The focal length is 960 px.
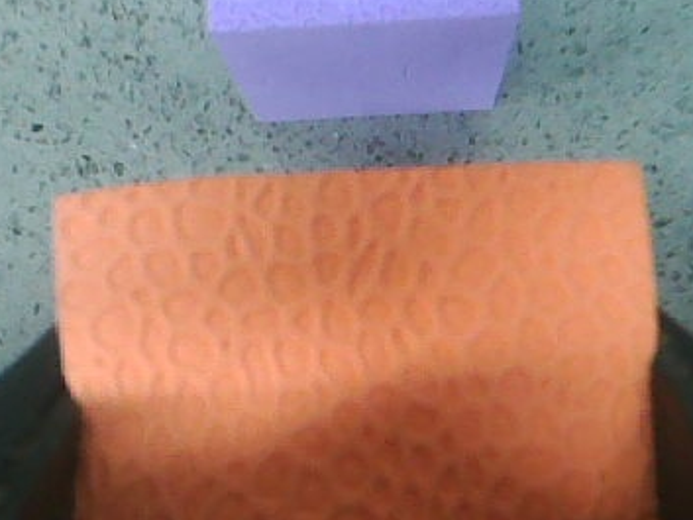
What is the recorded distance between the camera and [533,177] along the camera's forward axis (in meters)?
0.099

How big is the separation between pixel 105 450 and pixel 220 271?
0.020 meters

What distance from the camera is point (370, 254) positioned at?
0.097 meters

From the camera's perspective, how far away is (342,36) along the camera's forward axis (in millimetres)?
183

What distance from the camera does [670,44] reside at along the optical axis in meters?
0.234

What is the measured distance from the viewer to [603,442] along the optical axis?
98mm

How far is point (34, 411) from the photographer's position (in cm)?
9.1

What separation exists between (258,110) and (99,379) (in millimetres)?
142

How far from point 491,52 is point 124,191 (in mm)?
115

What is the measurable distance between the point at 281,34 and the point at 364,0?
0.017 m

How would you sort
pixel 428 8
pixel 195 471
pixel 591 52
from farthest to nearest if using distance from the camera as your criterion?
pixel 591 52, pixel 428 8, pixel 195 471

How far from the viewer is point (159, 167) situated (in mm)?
238

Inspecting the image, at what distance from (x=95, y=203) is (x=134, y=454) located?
0.025m

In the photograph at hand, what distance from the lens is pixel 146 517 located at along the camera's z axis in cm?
9.6

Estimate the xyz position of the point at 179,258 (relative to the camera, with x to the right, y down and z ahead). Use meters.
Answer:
(-0.017, 0.000, 0.097)

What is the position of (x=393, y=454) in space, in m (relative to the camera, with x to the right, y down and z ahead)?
(0.005, 0.019, 0.097)

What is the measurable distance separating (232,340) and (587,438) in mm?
36

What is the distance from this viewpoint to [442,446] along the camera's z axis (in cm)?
9.7

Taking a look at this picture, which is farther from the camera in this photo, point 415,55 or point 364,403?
point 415,55

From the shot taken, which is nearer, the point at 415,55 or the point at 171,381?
the point at 171,381

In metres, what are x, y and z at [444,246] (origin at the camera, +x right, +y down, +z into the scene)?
(0.010, -0.001, 0.098)

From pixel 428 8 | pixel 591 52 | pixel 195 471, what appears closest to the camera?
pixel 195 471

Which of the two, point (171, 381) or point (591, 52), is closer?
point (171, 381)
